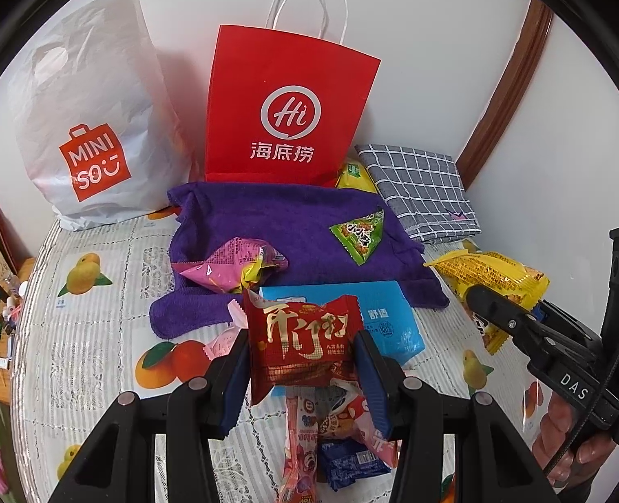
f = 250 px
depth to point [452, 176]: 58.6 cm
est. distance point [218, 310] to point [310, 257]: 15.1 cm
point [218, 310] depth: 23.0 cm
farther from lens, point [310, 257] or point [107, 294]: Point [310, 257]
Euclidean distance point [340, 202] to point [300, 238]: 12.3 cm
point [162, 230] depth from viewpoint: 30.7 cm
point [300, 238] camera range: 36.2 cm
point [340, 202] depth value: 43.8 cm
